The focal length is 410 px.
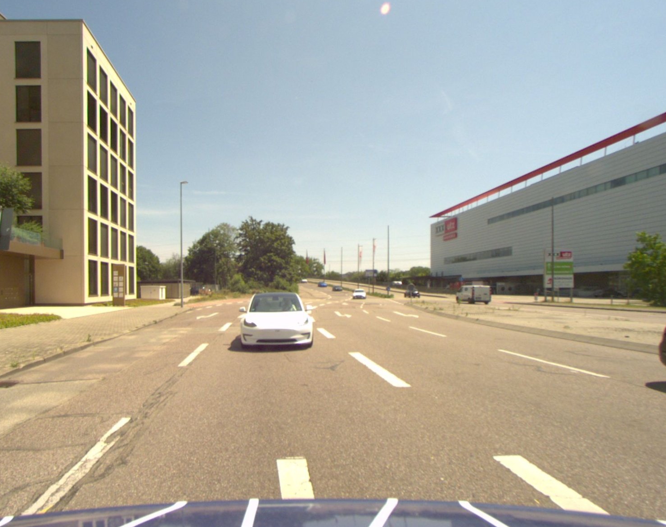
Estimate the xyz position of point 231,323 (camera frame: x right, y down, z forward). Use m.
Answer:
(-4.99, 2.84, 18.94)

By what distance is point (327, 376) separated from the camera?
299 inches

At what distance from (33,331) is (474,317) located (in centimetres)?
1925

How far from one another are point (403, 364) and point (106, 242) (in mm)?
34735

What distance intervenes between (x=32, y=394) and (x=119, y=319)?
15642mm

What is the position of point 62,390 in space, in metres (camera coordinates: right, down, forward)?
(-4.90, 2.27, 6.47)

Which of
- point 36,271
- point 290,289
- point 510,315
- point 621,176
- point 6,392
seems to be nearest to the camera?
point 6,392

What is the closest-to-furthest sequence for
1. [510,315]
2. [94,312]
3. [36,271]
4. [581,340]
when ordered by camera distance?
1. [581,340]
2. [510,315]
3. [94,312]
4. [36,271]

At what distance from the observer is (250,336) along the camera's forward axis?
9.76 m

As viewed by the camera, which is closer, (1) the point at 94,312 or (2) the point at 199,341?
(2) the point at 199,341

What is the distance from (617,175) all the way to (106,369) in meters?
102

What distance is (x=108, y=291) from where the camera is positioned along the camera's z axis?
35.1m

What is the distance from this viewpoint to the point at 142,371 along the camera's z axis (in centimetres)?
792

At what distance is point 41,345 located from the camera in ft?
36.2

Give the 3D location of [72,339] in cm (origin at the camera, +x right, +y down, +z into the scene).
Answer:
(-922, 263, 1284)

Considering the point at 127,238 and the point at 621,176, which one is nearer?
the point at 127,238

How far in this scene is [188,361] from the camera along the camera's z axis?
9076mm

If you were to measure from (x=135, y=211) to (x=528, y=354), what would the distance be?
143ft

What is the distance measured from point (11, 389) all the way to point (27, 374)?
1224 millimetres

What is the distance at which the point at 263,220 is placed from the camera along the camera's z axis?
79.1 m

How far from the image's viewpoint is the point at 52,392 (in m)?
6.31

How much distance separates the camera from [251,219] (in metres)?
78.5

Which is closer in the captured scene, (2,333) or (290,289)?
(2,333)
